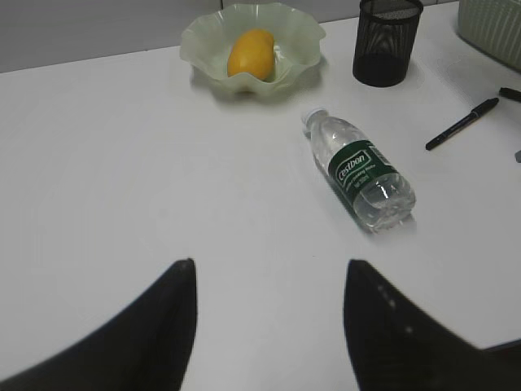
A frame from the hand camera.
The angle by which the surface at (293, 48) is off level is 63 degrees.
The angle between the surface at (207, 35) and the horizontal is 59 degrees.
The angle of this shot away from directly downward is 40 degrees.
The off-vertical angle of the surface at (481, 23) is 8 degrees.
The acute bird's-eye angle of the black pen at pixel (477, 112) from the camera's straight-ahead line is 57 degrees.
